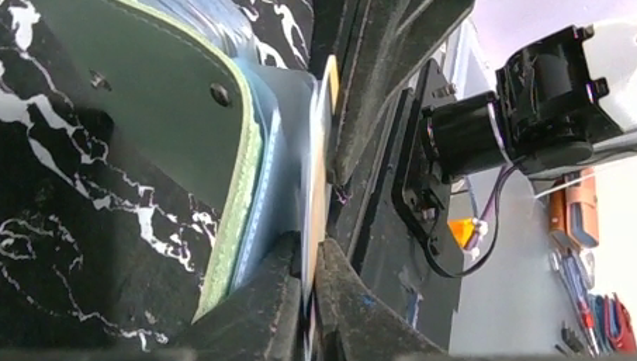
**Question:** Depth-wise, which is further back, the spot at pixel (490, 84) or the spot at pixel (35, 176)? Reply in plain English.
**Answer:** The spot at pixel (490, 84) is more distant.

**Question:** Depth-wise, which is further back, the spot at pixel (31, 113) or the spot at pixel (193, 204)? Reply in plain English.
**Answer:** The spot at pixel (193, 204) is more distant.

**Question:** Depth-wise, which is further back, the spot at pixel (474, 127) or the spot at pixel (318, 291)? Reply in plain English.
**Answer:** The spot at pixel (474, 127) is more distant.

